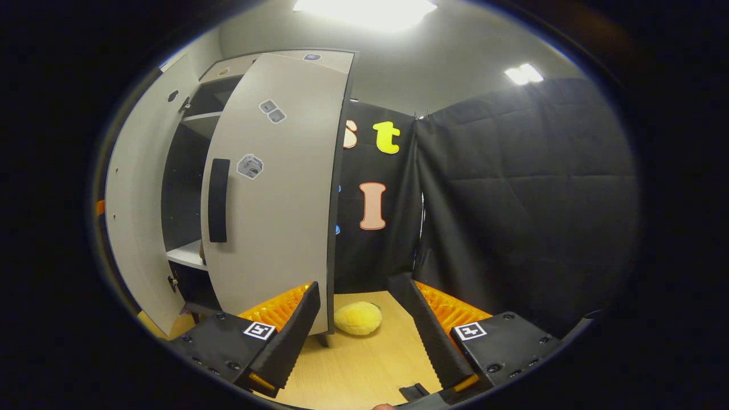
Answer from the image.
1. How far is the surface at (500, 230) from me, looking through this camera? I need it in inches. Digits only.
24.0
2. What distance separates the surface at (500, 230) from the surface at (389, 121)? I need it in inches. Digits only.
40.1
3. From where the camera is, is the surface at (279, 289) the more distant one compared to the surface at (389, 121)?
no
